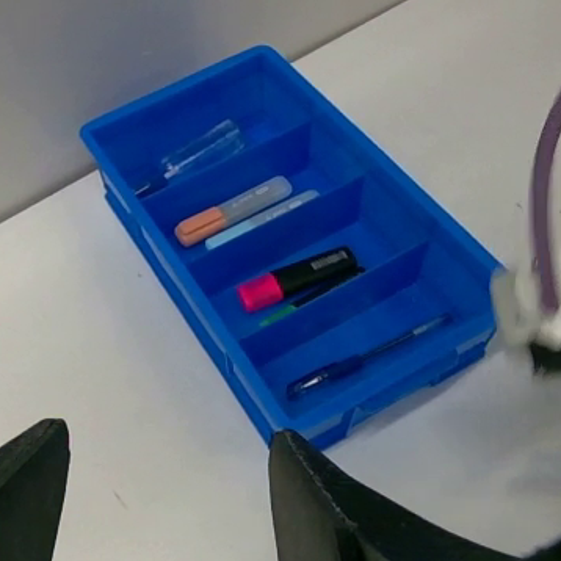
distance from camera to the orange highlighter near <212, 221>: 55.6 centimeters
required lateral move for the pink-red highlighter near <264, 292>: right
end effector to the dark pen near <337, 370> axial: 22.7 centimeters
remaining stroke from fingertips to the pink-red highlighter near <264, 292>: 29.5 centimeters
